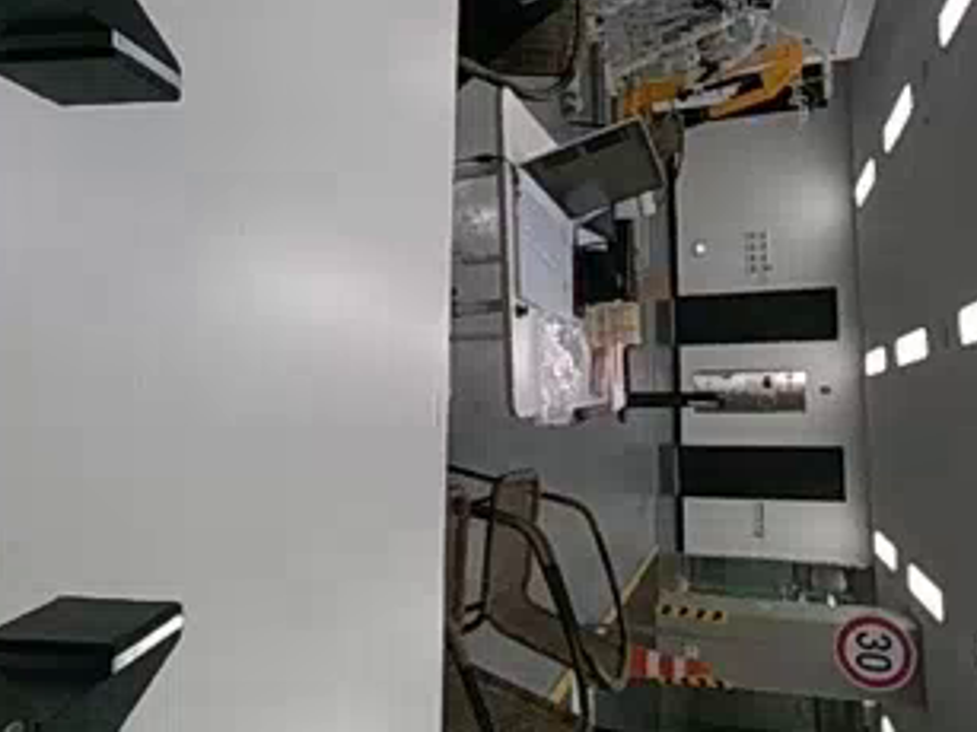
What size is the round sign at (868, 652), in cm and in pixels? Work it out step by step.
Physical size ≈ 44.7 cm
Edges: (835, 652), (914, 652)
Size in pixels = 914 - 835 = 79 px
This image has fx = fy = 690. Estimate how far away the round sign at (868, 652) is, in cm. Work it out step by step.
Depth = focal length · physical size / size in pixels = 690 · 44.7 / 79 = 390.4 cm
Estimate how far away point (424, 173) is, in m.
0.65
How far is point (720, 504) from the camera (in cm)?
885.1
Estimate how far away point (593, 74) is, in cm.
524.0
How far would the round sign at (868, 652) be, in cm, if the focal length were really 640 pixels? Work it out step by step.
Depth = focal length · physical size / size in pixels = 640 · 44.7 / 79 = 362.1 cm
